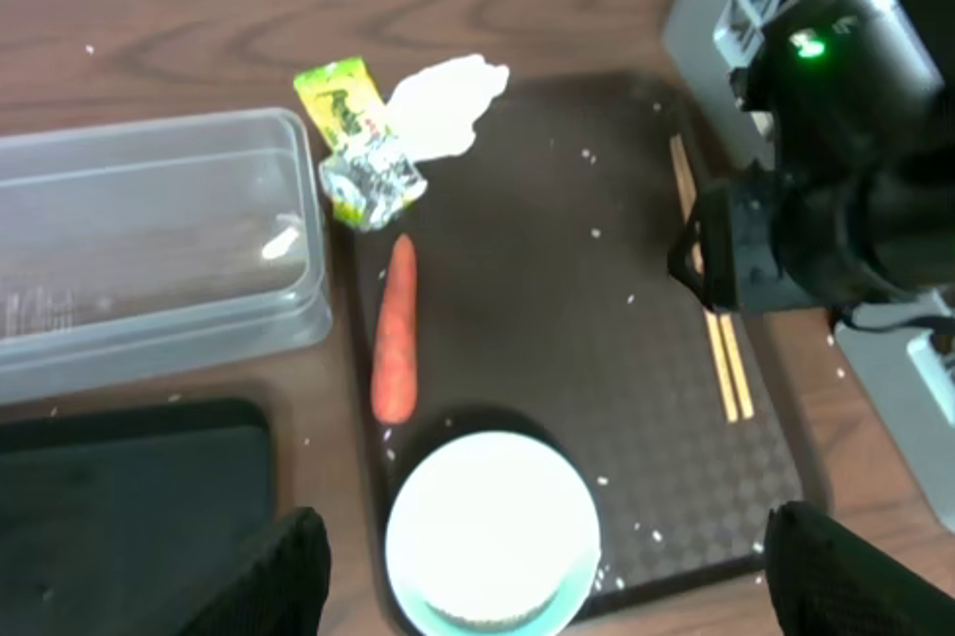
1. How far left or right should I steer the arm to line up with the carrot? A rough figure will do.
Close to 10 cm to the left.
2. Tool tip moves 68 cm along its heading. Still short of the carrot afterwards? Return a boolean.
false
